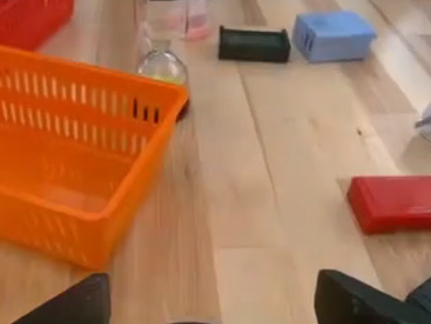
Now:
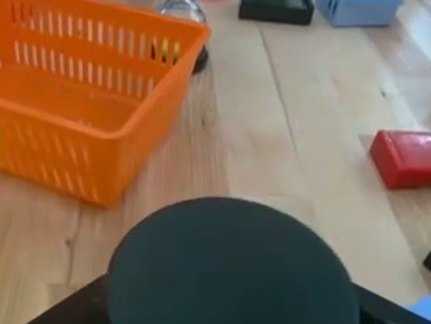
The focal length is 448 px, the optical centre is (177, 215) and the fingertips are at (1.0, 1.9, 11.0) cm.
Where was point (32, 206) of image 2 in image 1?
[25, 270]
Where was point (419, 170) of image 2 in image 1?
[392, 216]
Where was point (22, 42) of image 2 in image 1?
[9, 101]
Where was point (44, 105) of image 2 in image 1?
[32, 169]
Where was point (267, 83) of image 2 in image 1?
[247, 126]
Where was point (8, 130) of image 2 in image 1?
[0, 207]
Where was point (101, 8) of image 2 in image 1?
[84, 72]
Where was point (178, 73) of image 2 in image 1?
[160, 136]
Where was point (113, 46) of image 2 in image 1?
[96, 105]
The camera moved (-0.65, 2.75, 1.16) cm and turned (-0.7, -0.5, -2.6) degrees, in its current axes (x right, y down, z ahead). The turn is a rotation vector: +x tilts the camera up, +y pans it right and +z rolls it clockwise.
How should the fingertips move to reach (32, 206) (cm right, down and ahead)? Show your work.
Match in image 1: (25, 270)
Lens distortion: small
Corrected for the turn = (25, 270) rotated by (0.7, 0.5, 2.6) degrees = (27, 257)
Shift in y = 257 - 206 = 51 px
Pixels from centre = 257 - 215 = 42 px
Depth = (focal length * move down - pixels from centre * move ahead) / shift = (448 * 2.75 - 42 * 1.16) / 51 = (1232 - 48.72) / 51 = 1183.28 / 51 = 23.2 cm
Right of the camera = (x - centre x) * depth / focal length = (32 - 177) * 23.2 / 448 = -7.5 cm
Down from the camera = (y - centre y) * depth / focal length = (206 - 215) * 23.2 / 448 = -0.5 cm
From the fingertips = (right, down, depth) - fingertips = (-7.5, -0.5, 23.2) - (1.0, 1.9, 11.0) = (-8.5, -2.4, 12.2) cm
Would the fingertips close on that exact spot? no
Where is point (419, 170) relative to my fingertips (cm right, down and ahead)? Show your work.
Match in image 1: (392, 216)
Lens distortion: small
Corrected for the turn = (392, 216) rotated by (0.7, 0.5, 2.6) degrees = (397, 220)
Shift in y = 220 - 170 = 50 px
Pixels from centre = 220 - 215 = 5 px
Depth = (focal length * move down - pixels from centre * move ahead) / shift = (448 * 2.75 - 5 * 1.16) / 50 = (1232 - 5.8) / 50 = 1226.2 / 50 = 24.5 cm
Right of the camera = (x - centre x) * depth / focal length = (419 - 177) * 24.5 / 448 = 13.2 cm
Down from the camera = (y - centre y) * depth / focal length = (170 - 215) * 24.5 / 448 = -2.5 cm
From the fingertips = (right, down, depth) - fingertips = (13.2, -2.5, 24.5) - (1.0, 1.9, 11.0) = (12.2, -4.4, 13.5) cm
Would the fingertips close on that exact spot? no
